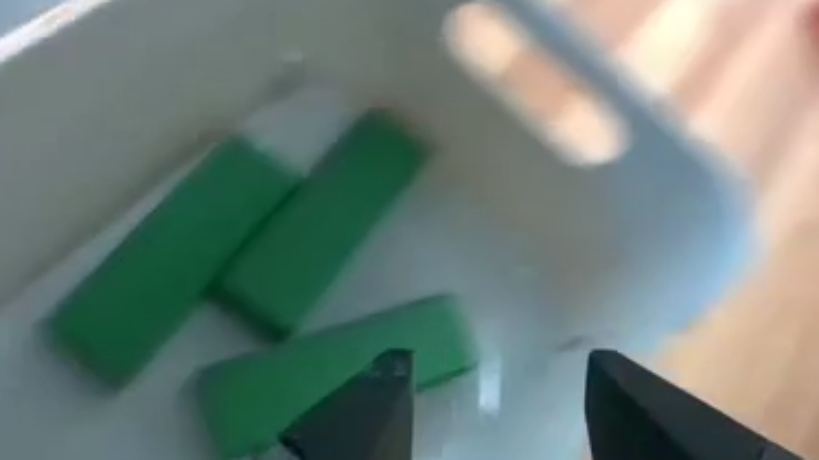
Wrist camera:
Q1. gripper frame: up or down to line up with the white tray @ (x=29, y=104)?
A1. up

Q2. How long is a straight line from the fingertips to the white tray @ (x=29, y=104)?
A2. 0.110 m

